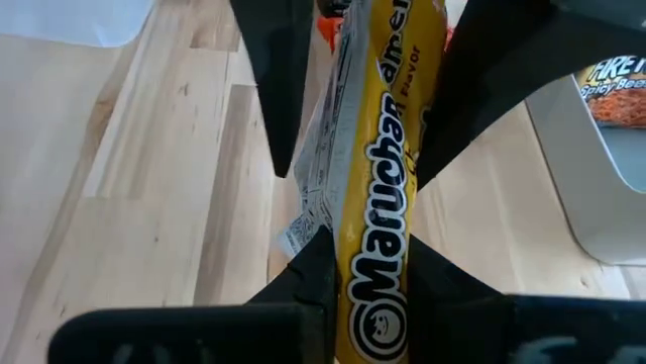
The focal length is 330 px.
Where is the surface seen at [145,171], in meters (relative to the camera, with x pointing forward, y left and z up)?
(0.240, 0.135, 0.009)

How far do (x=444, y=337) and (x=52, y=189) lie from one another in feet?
0.892

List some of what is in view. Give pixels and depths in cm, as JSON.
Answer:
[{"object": "yellow Maruchan noodle packet", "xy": [384, 192], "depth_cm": 8.1}]

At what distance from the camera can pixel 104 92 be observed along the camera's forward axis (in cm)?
26.7

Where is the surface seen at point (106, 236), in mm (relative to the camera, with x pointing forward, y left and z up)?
(216, 148, -35)

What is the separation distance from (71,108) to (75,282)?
140mm

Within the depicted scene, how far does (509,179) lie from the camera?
27.5cm

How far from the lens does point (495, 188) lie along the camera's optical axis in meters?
0.270

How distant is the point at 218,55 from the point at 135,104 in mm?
85

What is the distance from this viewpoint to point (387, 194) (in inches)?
3.18

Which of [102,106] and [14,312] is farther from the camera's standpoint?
[102,106]

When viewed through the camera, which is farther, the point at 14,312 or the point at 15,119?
the point at 15,119

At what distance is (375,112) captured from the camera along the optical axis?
0.085 meters

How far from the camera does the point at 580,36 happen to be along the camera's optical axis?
0.222ft

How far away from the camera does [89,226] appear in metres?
0.217

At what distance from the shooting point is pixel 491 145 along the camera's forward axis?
0.290 metres

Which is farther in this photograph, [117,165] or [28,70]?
[28,70]

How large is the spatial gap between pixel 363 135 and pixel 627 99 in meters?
0.318
